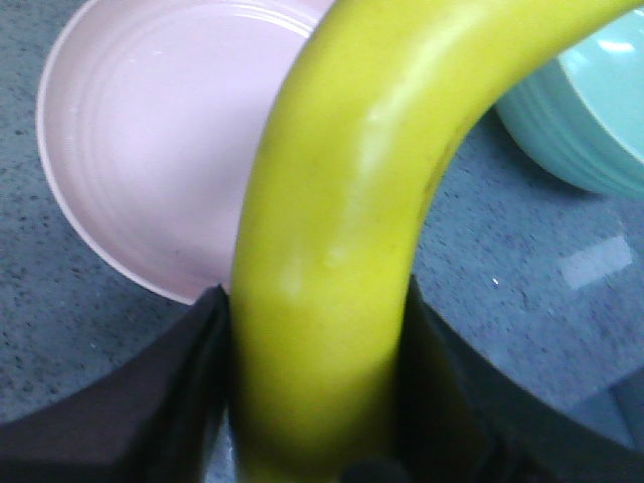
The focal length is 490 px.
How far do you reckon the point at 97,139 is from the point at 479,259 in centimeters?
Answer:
23 cm
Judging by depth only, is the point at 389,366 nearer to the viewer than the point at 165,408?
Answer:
no
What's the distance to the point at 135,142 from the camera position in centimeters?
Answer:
26 cm
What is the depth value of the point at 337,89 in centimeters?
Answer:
9 cm
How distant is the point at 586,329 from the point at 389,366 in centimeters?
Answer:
26 cm
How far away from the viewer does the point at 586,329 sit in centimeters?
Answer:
32 cm
